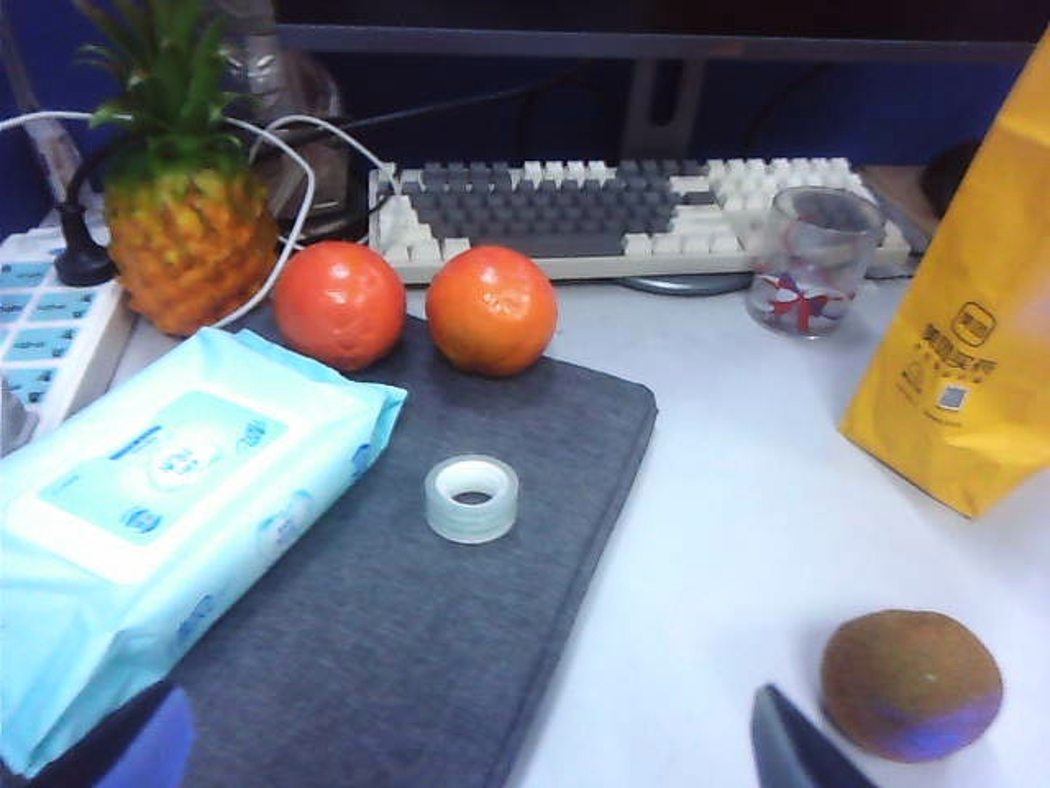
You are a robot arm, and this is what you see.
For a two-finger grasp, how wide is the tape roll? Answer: 4.4 centimeters
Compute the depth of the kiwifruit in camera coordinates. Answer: 28.8 centimeters
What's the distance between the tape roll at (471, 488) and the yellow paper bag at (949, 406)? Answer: 25.8 centimeters
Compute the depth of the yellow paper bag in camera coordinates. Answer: 40.1 centimeters
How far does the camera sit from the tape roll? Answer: 37.4 centimeters
